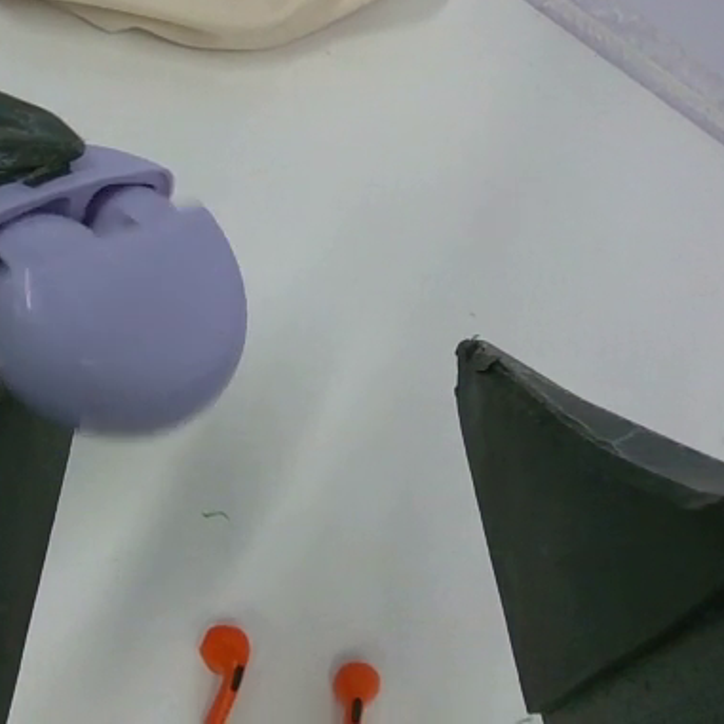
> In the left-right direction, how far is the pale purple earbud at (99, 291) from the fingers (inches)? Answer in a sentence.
Measured left/right from the fingertips, the pale purple earbud at (99, 291) sits 0.9in to the left.
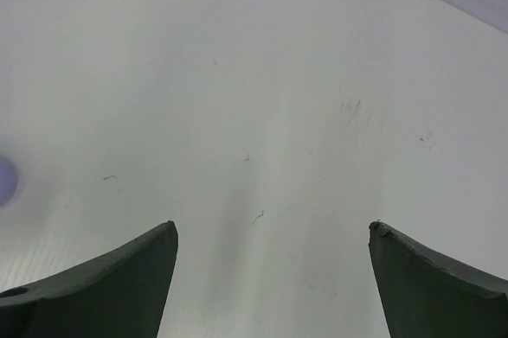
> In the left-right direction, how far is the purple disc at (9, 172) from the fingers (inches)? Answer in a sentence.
Measured left/right from the fingertips, the purple disc at (9, 172) sits 7.9in to the left.
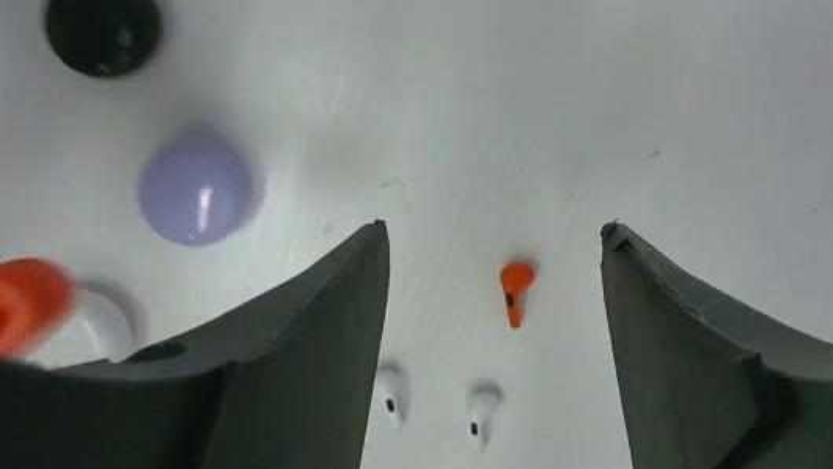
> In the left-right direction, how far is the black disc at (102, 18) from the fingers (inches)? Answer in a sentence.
Measured left/right from the fingertips, the black disc at (102, 18) sits 6.8in to the left.
